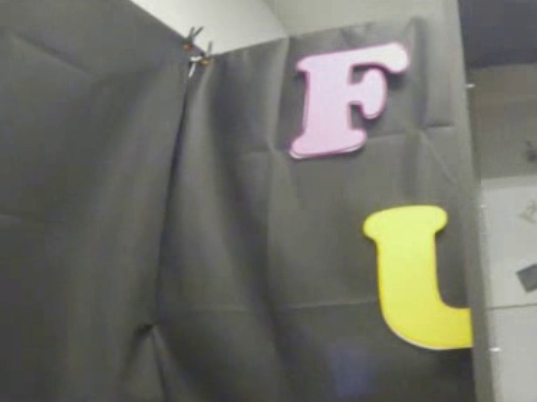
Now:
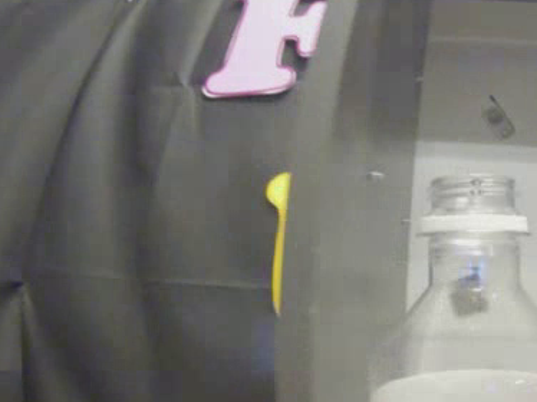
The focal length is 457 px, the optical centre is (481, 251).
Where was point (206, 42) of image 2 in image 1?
[280, 110]
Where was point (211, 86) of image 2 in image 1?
[297, 149]
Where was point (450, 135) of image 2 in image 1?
[502, 173]
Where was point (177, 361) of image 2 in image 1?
[307, 366]
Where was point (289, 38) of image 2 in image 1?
[353, 103]
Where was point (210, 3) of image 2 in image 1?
[272, 75]
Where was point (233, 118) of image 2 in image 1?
[319, 171]
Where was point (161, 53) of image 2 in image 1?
[243, 123]
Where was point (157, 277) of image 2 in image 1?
[281, 303]
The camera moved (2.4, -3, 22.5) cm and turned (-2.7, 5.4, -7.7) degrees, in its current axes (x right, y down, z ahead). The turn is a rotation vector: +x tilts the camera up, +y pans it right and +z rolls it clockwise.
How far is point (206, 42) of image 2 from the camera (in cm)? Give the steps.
Same point in image 1: (280, 110)
Lens distortion: too large to triangulate
Estimated depth ≈ 71.0 cm
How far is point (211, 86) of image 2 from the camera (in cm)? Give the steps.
Same point in image 1: (297, 149)
Lens distortion: too large to triangulate
Estimated depth ≈ 68.7 cm
